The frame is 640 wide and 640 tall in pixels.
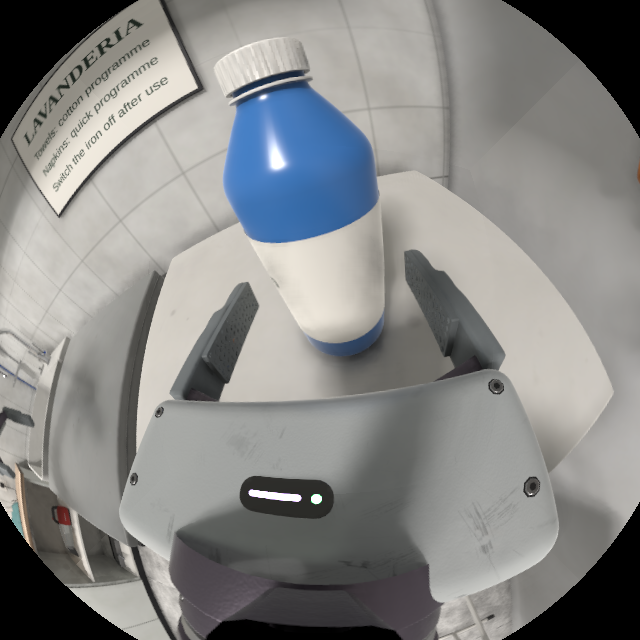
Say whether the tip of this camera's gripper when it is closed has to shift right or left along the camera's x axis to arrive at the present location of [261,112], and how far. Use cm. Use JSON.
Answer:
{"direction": "left", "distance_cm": 2.7}

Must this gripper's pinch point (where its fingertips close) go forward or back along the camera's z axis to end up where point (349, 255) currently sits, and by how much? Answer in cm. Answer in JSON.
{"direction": "back", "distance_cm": 3.9}

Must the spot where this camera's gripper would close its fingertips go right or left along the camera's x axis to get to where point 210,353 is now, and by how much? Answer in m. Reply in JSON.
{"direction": "left", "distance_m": 0.056}

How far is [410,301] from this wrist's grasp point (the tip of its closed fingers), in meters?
0.115

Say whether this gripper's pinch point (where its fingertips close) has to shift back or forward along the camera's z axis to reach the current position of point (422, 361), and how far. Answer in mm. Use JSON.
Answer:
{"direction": "forward", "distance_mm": 36}

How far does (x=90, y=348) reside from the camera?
354 millimetres

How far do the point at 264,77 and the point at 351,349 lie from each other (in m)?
0.188

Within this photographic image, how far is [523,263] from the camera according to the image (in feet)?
0.659

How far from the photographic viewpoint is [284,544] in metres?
0.024

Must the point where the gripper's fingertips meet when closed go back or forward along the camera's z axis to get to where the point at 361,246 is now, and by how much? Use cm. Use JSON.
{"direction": "back", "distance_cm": 3.9}

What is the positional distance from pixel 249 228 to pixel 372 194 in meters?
0.061

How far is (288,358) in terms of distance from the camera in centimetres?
21.4

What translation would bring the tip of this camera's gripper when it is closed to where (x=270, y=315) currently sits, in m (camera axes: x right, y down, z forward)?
(-0.061, 0.022, 0.106)

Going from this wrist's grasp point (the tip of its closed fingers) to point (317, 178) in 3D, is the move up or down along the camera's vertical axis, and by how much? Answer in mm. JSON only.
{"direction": "up", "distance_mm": 26}

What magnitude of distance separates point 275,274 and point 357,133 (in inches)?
3.36

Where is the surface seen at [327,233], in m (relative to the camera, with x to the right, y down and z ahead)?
(0.003, -0.037, 0.091)

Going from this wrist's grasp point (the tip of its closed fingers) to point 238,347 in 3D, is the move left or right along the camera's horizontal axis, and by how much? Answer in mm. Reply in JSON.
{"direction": "left", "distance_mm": 51}

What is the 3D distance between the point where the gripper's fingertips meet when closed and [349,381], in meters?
0.094

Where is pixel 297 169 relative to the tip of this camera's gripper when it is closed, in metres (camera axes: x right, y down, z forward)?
(-0.012, -0.028, -0.076)

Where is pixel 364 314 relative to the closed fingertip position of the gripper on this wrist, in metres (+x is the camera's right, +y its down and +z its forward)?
(0.027, 0.023, 0.007)
